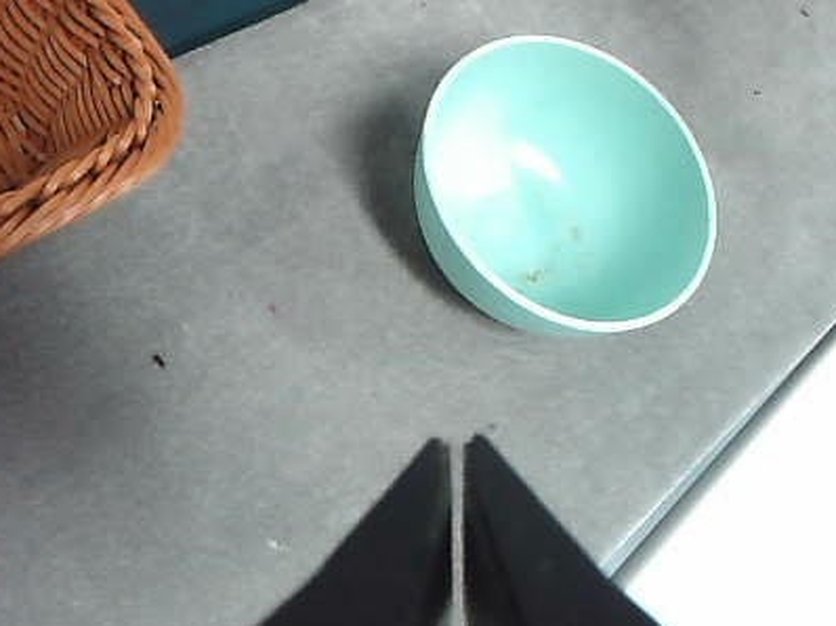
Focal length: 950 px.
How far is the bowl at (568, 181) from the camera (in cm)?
37.4
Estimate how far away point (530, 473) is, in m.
0.356
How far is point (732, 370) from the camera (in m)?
0.410
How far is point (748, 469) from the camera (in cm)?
39.4
